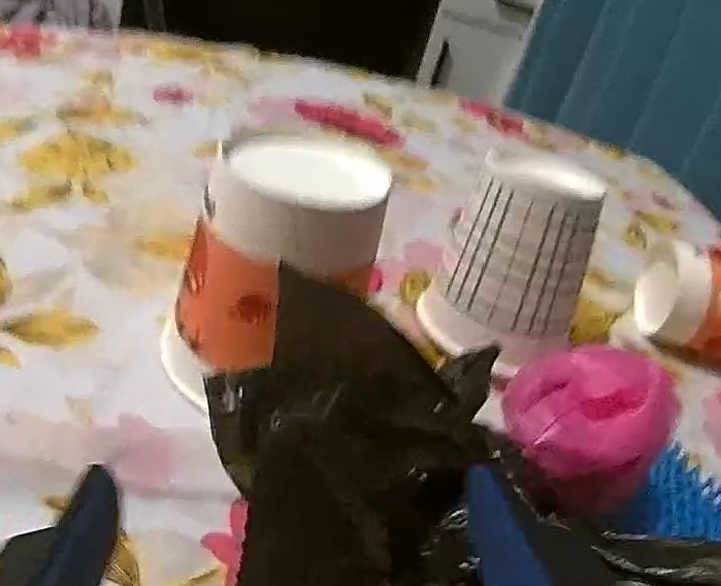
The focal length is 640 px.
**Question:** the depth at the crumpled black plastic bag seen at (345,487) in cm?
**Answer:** ~12.9 cm.

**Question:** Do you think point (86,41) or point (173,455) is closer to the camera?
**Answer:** Point (173,455).

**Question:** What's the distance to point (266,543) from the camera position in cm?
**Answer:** ~12.0 cm.

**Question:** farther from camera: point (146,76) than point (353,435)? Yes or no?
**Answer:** Yes.

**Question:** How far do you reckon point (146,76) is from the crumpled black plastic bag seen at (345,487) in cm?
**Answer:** ~39.0 cm.

